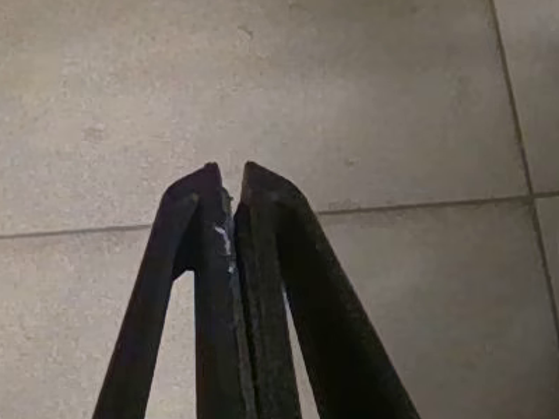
Estimate how far from the lens pixel (548,296) is. I need it in cm.
Answer: 71
In this picture, how far from the camera is pixel (382,74)? I need it in cm.
Answer: 75
depth of pixel (545,21)
I need it in cm.
Answer: 78
Determine whether pixel (71,111) is positioned at a distance of less than 200 cm from the camera.
Answer: Yes.
Let me know the depth of pixel (428,299). I need it in cm.
Answer: 70
Tell me the distance from the viewpoint to pixel (104,7). I need it in cm.
Answer: 74
Compute the depth of pixel (295,38) in camera coordinates. I need it in cm.
Answer: 75
How far does pixel (382,74) sit from pixel (545,21)? I need it in cm.
Answer: 14
